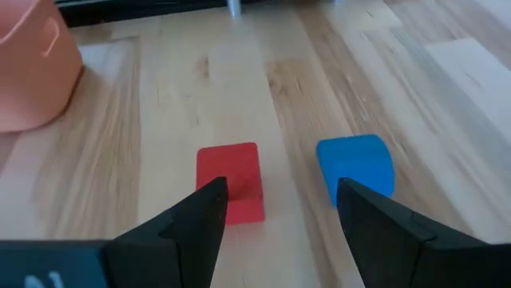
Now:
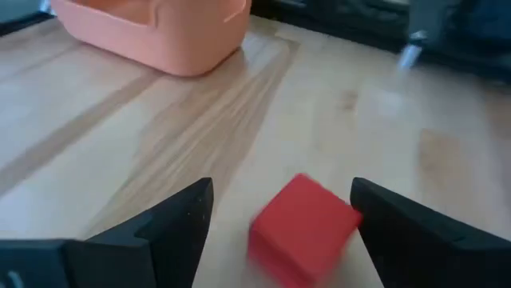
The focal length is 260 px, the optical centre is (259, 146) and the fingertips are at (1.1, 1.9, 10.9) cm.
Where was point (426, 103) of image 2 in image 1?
[262, 39]
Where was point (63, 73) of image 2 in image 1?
out of view
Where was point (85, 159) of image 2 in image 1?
out of view
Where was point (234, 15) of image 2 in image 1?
[54, 42]
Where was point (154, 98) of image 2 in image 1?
[25, 160]
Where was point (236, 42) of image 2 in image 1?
[77, 64]
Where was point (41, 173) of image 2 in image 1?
out of view
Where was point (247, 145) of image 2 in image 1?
[138, 151]
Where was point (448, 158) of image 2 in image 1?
[289, 77]
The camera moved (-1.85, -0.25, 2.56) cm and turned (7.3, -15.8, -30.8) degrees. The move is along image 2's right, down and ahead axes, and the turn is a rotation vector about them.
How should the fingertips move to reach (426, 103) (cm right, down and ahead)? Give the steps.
Same point in image 1: (262, 39)
Lens distortion: small
Without the rotation = (262, 39) rotated by (-7.3, 15.8, 30.8) degrees = (379, 105)
Shift in x = 379 - 426 = -47 px
Pixels from centre = 379 - 259 = 120 px
Depth = (focal length * move right - pixels from centre * move ahead) / shift = (260 * (-1.85) - 120 * 2.56) / (-47) = (-481 - 307.2) / (-47) = -788.2 / (-47) = 16.8 cm
Right of the camera = (x - centre x) * depth / focal length = (426 - 259) * 16.8 / 260 = 10.8 cm
Down from the camera = (y - centre y) * depth / focal length = (103 - 146) * 16.8 / 260 = -2.8 cm
Offset = (right, down, depth) - fingertips = (10.8, -2.8, 16.8) - (1.1, 1.9, 10.9) = (9.7, -4.7, 5.9) cm
Is that point where the fingertips would close? no
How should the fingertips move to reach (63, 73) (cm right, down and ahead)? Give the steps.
Same point in image 1: out of view, so can't triangulate
Depth: about 16.6 cm
Right of the camera: about -12.7 cm
Down from the camera: about -4.7 cm
Offset = (right, down, depth) - fingertips = (-12.7, -4.7, 16.6) - (1.1, 1.9, 10.9) = (-13.8, -6.6, 5.7) cm
Is that point where the fingertips would close? no
